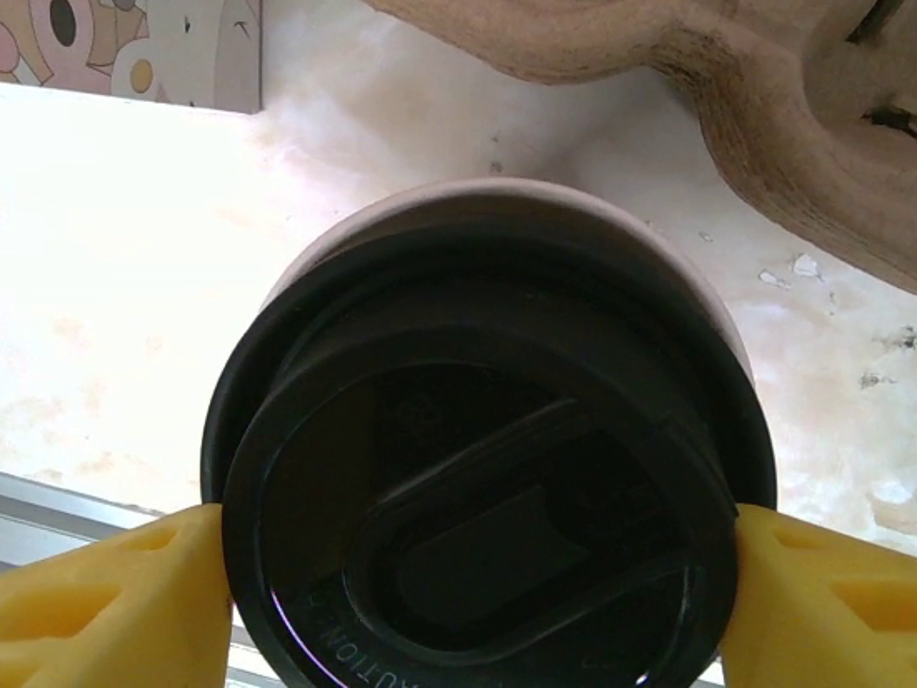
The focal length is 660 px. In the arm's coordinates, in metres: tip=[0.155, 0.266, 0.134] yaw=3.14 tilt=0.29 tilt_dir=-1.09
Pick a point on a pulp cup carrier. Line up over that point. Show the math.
Pulp cup carrier: pixel (687, 22)
Going straight down, the gripper lands at: (474, 542)
Error right in the picture: about 0.032 m
Error up in the picture: about 0.077 m
Picture right, in the arm's axes = (cos(yaw), sin(yaw)) = (cos(3.14), sin(3.14)) = (-1.000, 0.002)
Picture up, in the arm's axes = (-sin(yaw), cos(yaw)) = (-0.002, -1.000)
Move = error right * picture right + error up * picture up = 0.032 * (-1.000, 0.002) + 0.077 * (-0.002, -1.000) = (-0.032, -0.077) m
Target = tip + move = (0.155, 0.266) + (-0.032, -0.077) = (0.123, 0.189) m
Length of the move = sqrt((-0.032)^2 + (-0.077)^2) = 0.083 m
Already lined up (within 0.02 m)? 0.083 >= 0.02, so no
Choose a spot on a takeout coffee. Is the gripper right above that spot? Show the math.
Takeout coffee: pixel (486, 438)
Going straight down, the gripper lands at: (474, 542)
Error right in the picture: about 0.002 m
Error up in the picture: about 0.019 m
Picture right, in the arm's axes = (cos(yaw), sin(yaw)) = (cos(3.14), sin(3.14)) = (-1.000, 0.002)
Picture up, in the arm's axes = (-sin(yaw), cos(yaw)) = (-0.002, -1.000)
Move = error right * picture right + error up * picture up = 0.002 * (-1.000, 0.002) + 0.019 * (-0.002, -1.000) = (-0.002, -0.019) m
Target = tip + move = (0.155, 0.266) + (-0.002, -0.019) = (0.153, 0.247) m
Length of the move = sqrt((-0.002)^2 + (-0.019)^2) = 0.019 m
Lined up (within 0.02 m)? 0.019 < 0.02, so yes
